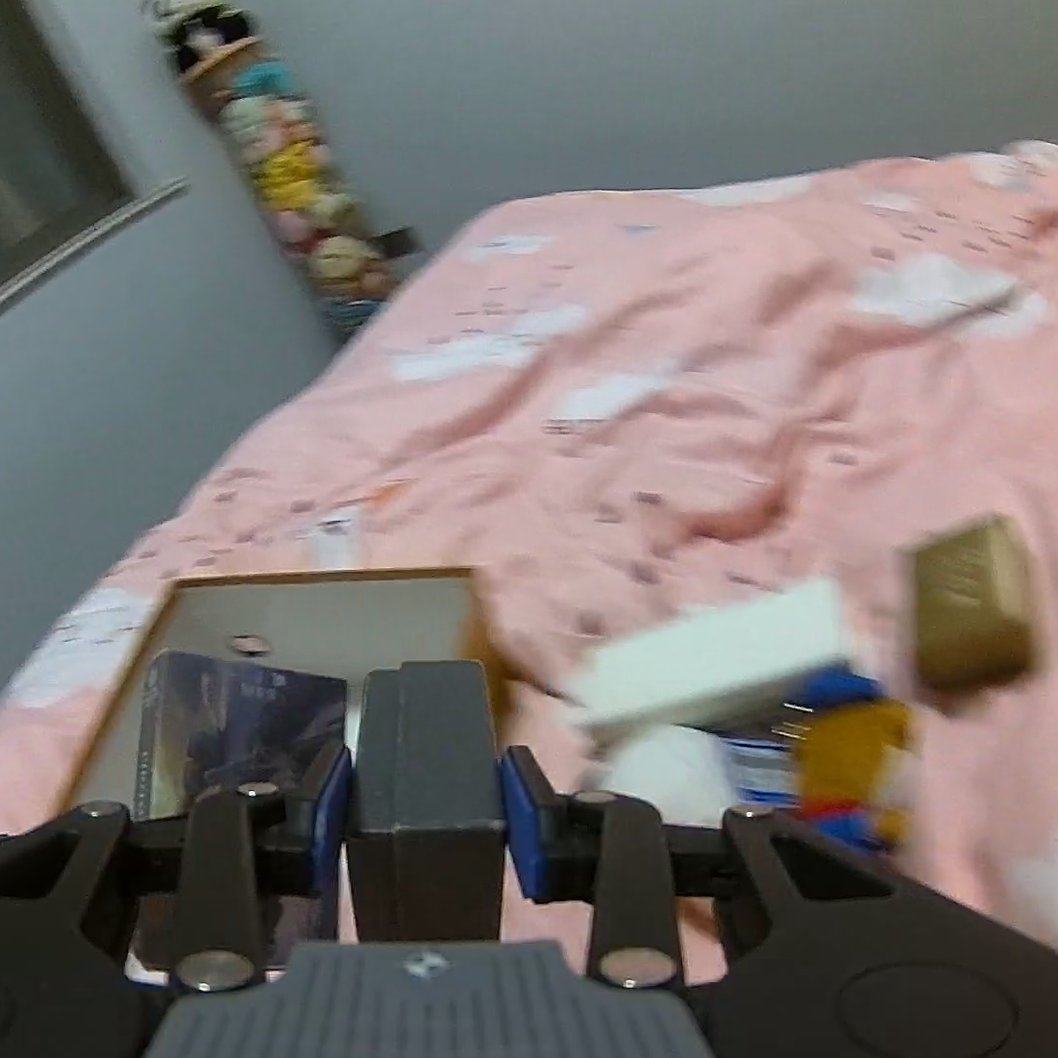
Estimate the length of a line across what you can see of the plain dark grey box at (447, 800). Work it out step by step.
Physical size ≈ 2.6 cm
Edges: (350, 802), (501, 800)
Apparent size = √((501 - 350)² + (802 - 800)²) = 151 px
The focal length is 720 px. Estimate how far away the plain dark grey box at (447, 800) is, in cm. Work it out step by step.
Distance from the camera = focal length × physical size / apparent size = 720 × 2.6 / 151 = 12.4 cm
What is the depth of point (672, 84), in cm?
149.9
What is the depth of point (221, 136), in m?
1.91
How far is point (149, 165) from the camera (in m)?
1.70
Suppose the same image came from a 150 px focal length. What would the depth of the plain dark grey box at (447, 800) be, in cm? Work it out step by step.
Distance from the camera = focal length × physical size / apparent size = 150 × 2.6 / 151 = 2.6 cm
